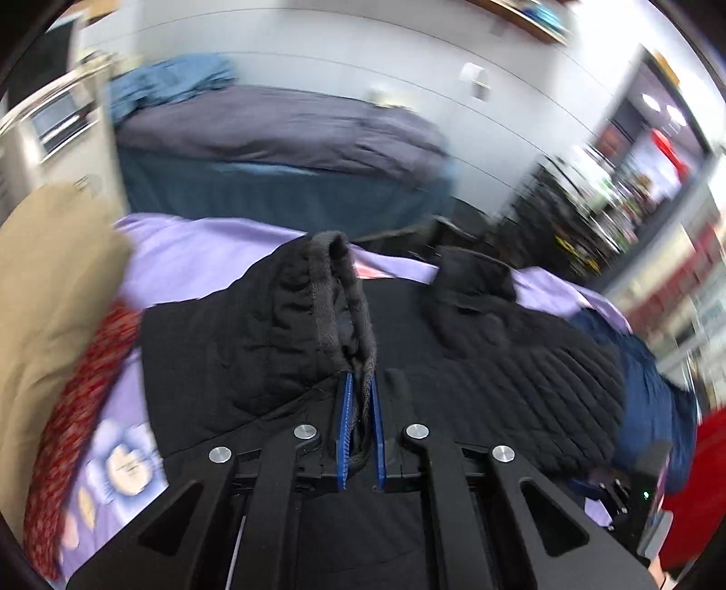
Measured from the camera, the surface at (217,159) is 27.0 inches away.
The depth of the surface at (455,313) is 15.6 inches.
The depth gap between the surface at (226,249) and the farther surface at (443,93) is 24.6 inches.
The surface at (408,415) has a depth from the camera of 3.4 inches.
The depth of the surface at (458,259) is 16.9 inches.
